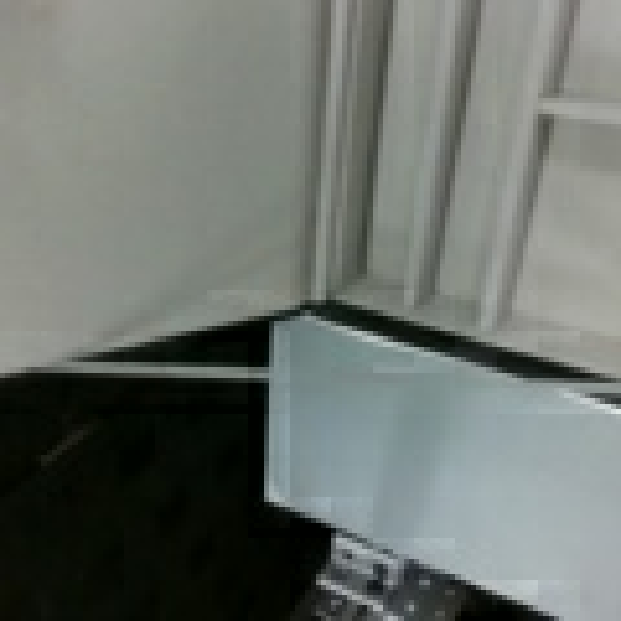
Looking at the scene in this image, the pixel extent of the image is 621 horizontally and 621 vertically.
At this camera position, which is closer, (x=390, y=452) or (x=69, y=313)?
(x=69, y=313)

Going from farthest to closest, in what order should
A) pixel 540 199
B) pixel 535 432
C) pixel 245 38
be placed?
pixel 535 432 > pixel 540 199 > pixel 245 38

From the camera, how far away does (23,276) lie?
22.2 centimetres

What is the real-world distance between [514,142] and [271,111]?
0.252 feet

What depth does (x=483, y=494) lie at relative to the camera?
42.7cm

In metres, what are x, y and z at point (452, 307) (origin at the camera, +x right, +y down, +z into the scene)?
(0.044, -0.010, 0.292)

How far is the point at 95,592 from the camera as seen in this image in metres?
0.527

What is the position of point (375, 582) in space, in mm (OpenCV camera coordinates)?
(25, 159, 506)

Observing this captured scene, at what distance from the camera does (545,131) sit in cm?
25.6

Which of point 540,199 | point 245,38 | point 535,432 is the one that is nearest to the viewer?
point 245,38

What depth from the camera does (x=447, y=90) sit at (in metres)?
0.254

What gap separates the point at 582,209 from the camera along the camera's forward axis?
0.264 meters

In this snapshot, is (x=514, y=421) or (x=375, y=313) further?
(x=514, y=421)

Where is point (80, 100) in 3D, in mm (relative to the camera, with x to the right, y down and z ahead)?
(-68, -62, 210)

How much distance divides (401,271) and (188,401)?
29.2 cm

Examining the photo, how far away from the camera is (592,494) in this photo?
0.397 meters

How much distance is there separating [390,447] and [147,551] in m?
0.228

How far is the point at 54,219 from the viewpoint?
220mm

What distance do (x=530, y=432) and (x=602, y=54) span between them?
20.9 centimetres

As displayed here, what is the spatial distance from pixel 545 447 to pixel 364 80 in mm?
220

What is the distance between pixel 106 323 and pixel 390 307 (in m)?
0.103

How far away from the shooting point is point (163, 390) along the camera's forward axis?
523 mm

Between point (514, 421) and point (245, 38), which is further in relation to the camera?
point (514, 421)
